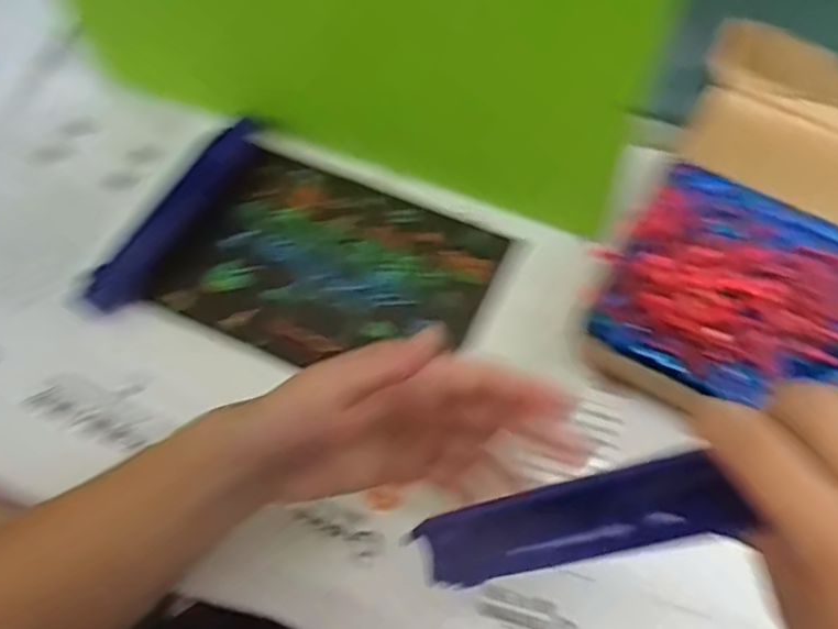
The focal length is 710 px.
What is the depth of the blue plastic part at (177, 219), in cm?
47.8
